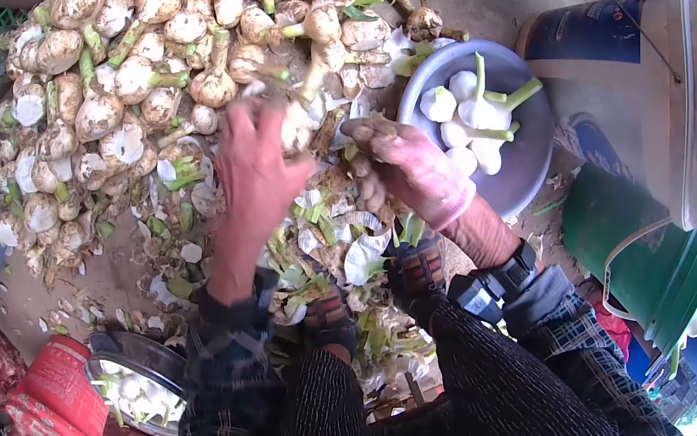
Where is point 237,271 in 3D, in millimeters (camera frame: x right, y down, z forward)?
(-97, 47, 247)

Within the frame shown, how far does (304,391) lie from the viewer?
9.30 inches

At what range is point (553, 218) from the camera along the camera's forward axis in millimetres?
512

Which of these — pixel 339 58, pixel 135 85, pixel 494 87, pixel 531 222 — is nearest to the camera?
pixel 135 85

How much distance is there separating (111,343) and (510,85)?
0.744 metres

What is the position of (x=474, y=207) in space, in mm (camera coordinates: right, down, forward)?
(111, -9, 247)

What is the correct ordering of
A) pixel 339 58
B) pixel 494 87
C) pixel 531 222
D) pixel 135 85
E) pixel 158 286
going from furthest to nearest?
pixel 531 222
pixel 158 286
pixel 494 87
pixel 339 58
pixel 135 85

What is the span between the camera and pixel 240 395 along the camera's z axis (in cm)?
24.8

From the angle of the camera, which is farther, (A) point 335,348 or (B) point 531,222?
(B) point 531,222

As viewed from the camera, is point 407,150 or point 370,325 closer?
point 407,150

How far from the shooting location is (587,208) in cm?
45.4

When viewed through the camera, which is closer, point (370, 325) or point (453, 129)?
point (453, 129)

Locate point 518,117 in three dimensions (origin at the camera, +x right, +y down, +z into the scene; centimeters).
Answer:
(25.4, -15.0, 37.6)

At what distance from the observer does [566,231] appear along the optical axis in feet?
1.695

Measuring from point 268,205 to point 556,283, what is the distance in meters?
0.289

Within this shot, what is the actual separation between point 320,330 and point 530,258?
0.976ft

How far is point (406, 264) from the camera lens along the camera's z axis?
1.374ft

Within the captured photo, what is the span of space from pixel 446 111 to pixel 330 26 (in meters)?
0.184

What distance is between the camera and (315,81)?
26.6 cm

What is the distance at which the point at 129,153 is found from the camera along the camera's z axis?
25.3cm

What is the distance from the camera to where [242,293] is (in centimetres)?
25.4

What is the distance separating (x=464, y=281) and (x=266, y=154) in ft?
0.692

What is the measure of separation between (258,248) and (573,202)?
0.599 meters
